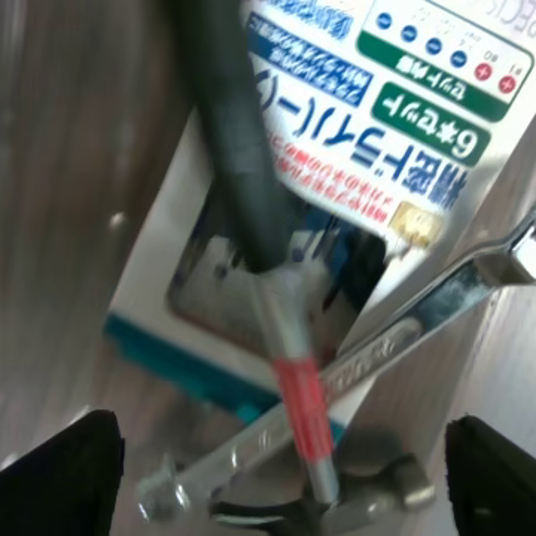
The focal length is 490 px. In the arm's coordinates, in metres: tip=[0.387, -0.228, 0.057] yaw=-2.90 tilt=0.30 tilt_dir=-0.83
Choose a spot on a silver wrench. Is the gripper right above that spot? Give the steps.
Silver wrench: at (512, 261)
Where the gripper would land: (300, 374)
Gap right in the picture ≈ 0.050 m
Gap up in the picture ≈ 0.032 m
Picture right, in the arm's axes = (cos(yaw), sin(yaw)) = (cos(-2.90), sin(-2.90)) = (-0.971, -0.239)
Picture up, in the arm's axes = (-sin(yaw), cos(yaw)) = (0.239, -0.971)
Move = gap right · picture right + gap up · picture up = 0.050 · (-0.971, -0.239) + 0.032 · (0.239, -0.971) = (-0.041, -0.043) m
Target = tip + move = (0.387, -0.228) + (-0.041, -0.043) = (0.346, -0.271) m
Distance to move = √((-0.041)² + (-0.043)²) = 0.059 m
Lined up (within 0.02 m)? 0.059 ≥ 0.02, so no
